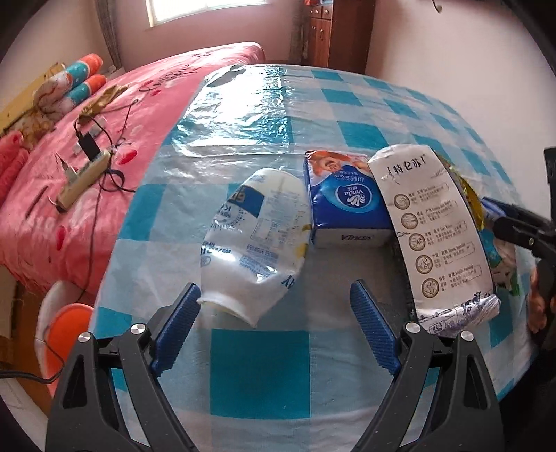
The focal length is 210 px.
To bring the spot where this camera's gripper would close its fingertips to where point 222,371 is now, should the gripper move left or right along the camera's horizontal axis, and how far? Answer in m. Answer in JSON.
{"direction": "left", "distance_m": 0.029}

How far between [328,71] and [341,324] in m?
0.46

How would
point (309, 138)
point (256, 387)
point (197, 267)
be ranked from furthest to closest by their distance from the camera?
point (309, 138) → point (197, 267) → point (256, 387)

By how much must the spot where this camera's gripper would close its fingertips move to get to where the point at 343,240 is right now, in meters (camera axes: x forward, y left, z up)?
(0.002, -0.045, 0.026)

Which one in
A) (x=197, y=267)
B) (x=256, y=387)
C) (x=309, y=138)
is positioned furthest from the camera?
(x=309, y=138)

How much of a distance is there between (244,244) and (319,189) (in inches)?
2.38

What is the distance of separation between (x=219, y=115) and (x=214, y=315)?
0.730 feet

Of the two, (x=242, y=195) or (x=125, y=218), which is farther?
(x=125, y=218)

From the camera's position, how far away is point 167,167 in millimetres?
178

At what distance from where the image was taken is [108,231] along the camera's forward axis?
0.26 metres

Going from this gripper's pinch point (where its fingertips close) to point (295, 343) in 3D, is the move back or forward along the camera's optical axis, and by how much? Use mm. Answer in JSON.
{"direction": "back", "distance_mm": 23}

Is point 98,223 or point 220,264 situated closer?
point 220,264

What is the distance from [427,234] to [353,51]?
66.42 inches

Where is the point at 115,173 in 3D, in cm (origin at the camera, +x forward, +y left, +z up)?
(34.3, 33.1, 11.1)

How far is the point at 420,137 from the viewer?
22.8 centimetres

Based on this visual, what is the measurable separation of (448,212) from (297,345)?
0.12m

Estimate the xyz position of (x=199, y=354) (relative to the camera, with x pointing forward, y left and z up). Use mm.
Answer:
(101, 43, -74)

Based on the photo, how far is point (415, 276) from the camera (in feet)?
0.33

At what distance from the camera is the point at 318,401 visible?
0.09 metres

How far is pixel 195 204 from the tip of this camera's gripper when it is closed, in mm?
84

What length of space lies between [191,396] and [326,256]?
124mm

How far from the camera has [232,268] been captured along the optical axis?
0.338 feet

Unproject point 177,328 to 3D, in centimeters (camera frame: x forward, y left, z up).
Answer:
(8.0, 4.3, -4.5)

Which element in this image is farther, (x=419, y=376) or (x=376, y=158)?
(x=376, y=158)

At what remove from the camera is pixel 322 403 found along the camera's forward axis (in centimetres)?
8.7

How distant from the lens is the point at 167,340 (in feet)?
0.23

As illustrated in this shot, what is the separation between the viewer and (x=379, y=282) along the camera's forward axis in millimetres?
126
